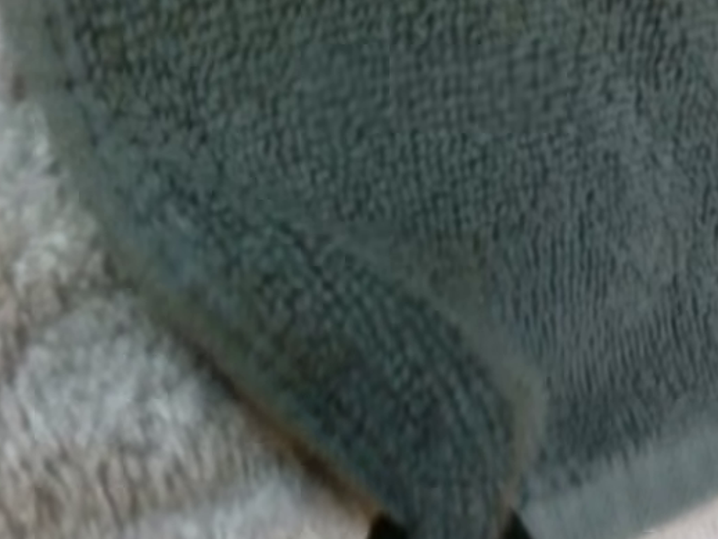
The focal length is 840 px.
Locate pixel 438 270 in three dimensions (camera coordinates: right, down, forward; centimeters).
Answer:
(1.2, 0.0, 12.9)

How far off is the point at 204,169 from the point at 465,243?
0.043m

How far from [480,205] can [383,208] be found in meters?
0.017

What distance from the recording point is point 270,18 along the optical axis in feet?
0.354

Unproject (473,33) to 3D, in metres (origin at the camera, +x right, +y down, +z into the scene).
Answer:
(0.016, -0.033, 0.120)

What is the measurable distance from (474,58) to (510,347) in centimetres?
4.7

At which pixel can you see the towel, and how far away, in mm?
[501,164], 128 mm

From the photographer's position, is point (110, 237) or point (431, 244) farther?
point (431, 244)

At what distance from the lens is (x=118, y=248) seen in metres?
0.102

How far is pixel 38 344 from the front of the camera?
90 millimetres

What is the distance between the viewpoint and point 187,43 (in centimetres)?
10.5

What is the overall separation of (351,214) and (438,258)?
1.7 cm

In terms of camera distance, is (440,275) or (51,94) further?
(440,275)

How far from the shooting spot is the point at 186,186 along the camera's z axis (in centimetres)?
10.6

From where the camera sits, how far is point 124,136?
0.333ft

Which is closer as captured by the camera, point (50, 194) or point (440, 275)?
point (50, 194)

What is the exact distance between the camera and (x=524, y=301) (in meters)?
0.139

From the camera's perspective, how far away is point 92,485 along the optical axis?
102 millimetres
